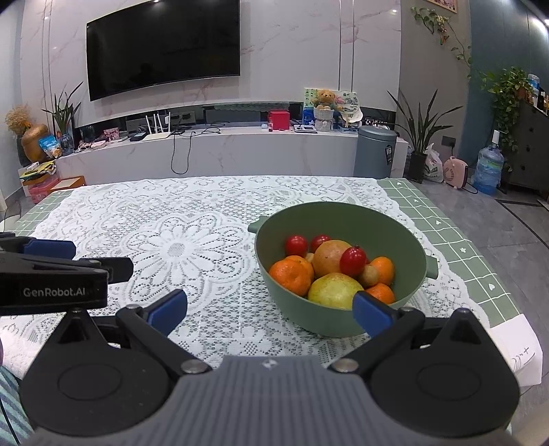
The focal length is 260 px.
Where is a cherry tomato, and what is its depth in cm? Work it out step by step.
Pixel: (352, 260)
Endpoints: (341, 256), (365, 266)
Apparent span = sqrt((365 - 341)^2 + (266 - 256)^2) = 26 px
Physical span ≈ 2.8 cm
Depth = focal length * physical span / apparent span = 260 * 2.8 / 26 = 28.0 cm
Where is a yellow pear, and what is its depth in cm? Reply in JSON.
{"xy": [334, 290], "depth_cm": 24.2}
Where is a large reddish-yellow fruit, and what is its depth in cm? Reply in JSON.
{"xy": [327, 257], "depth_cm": 29.7}
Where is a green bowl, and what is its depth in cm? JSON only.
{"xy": [405, 247], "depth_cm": 29.5}
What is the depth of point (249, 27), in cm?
134.8
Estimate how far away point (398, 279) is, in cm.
29.1
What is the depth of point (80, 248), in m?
0.387
